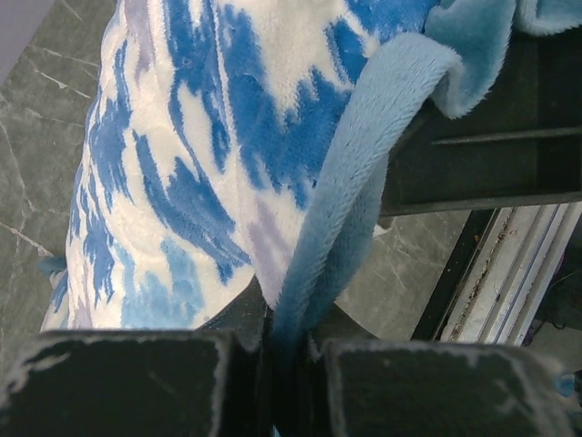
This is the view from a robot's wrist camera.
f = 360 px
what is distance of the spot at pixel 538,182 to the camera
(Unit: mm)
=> Approx. 127 mm
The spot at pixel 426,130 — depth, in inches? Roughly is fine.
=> Approx. 5 in
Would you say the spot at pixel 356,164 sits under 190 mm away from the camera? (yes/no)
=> Yes
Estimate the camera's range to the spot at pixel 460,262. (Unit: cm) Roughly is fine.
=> Approx. 46 cm
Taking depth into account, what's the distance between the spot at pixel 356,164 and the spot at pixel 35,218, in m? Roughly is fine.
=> Approx. 0.57 m
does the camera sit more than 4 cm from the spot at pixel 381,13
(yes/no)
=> Yes
